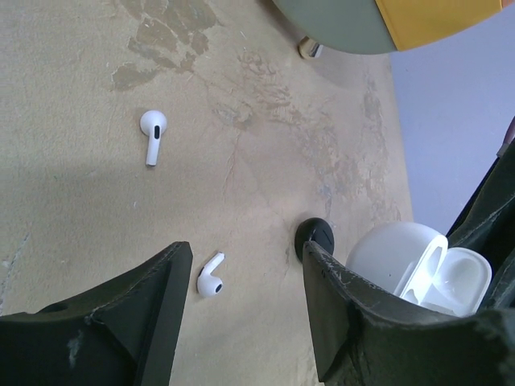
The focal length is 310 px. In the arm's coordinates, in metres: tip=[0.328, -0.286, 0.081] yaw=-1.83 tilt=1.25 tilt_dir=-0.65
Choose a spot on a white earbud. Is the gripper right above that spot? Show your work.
White earbud: pixel (153, 124)
Going straight down, the gripper lands at: (164, 253)
Error right in the picture ≈ -0.024 m
Error up in the picture ≈ 0.071 m
Picture right, in the arm's axes = (cos(yaw), sin(yaw)) = (cos(-1.83), sin(-1.83)) = (-0.256, -0.967)
Picture up, in the arm's axes = (-sin(yaw), cos(yaw)) = (0.967, -0.256)
Move = error right × picture right + error up × picture up = -0.024 × (-0.256, -0.967) + 0.071 × (0.967, -0.256) = (0.075, 0.005) m
Target = tip + move = (0.328, -0.286) + (0.075, 0.005) = (0.403, -0.281) m
Distance to move = √(0.075² + 0.005²) = 0.075 m
Lined up (within 0.02 m)? 0.075 ≥ 0.02, so no
